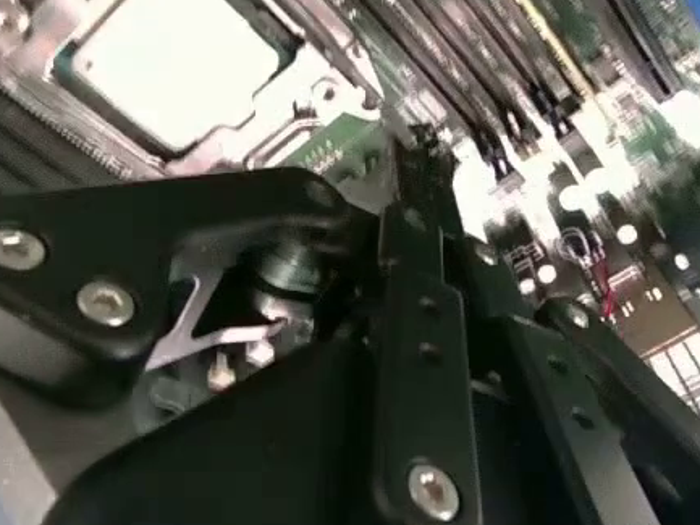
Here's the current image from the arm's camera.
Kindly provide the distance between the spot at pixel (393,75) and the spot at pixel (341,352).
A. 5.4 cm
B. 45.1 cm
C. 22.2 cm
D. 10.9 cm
D.
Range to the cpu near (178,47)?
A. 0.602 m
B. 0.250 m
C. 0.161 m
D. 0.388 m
C.
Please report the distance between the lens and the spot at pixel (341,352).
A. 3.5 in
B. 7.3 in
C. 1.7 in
A.
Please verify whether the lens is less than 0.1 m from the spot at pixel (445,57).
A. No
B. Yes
A.
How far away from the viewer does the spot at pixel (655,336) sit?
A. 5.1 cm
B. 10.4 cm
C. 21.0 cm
C.
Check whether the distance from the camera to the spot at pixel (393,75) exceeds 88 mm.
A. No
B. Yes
B.
